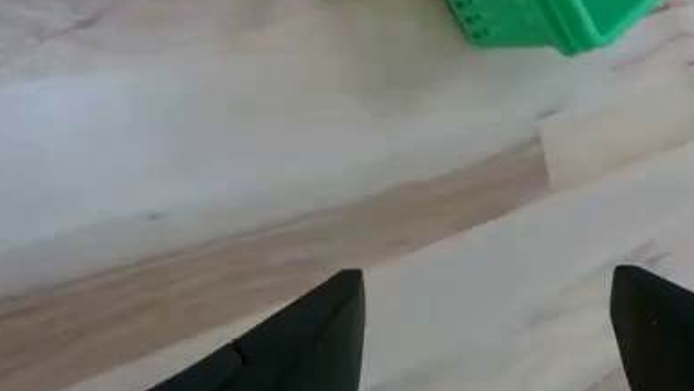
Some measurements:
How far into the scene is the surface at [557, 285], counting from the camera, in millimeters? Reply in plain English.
The surface at [557, 285] appears at a camera distance of 271 millimeters.
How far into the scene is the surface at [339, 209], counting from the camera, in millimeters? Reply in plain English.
The surface at [339, 209] appears at a camera distance of 224 millimeters.
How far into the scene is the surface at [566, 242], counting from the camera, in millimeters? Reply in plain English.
The surface at [566, 242] appears at a camera distance of 275 millimeters.
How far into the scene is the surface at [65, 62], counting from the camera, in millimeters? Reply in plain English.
The surface at [65, 62] appears at a camera distance of 187 millimeters.
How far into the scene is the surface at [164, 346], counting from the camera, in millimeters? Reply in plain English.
The surface at [164, 346] appears at a camera distance of 196 millimeters.
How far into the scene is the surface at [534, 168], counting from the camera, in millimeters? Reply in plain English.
The surface at [534, 168] appears at a camera distance of 267 millimeters.
